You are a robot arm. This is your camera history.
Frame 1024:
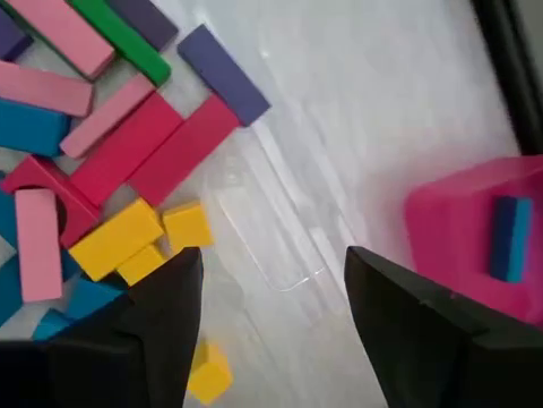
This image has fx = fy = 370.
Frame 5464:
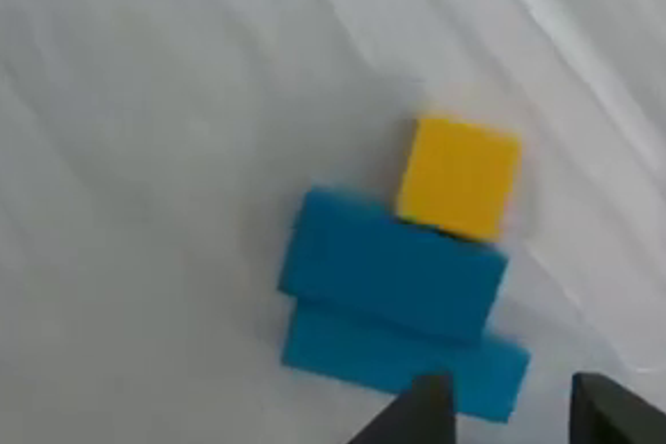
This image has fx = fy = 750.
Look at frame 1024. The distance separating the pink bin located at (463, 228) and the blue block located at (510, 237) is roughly four centimetres.
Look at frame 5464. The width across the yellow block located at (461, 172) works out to three centimetres.
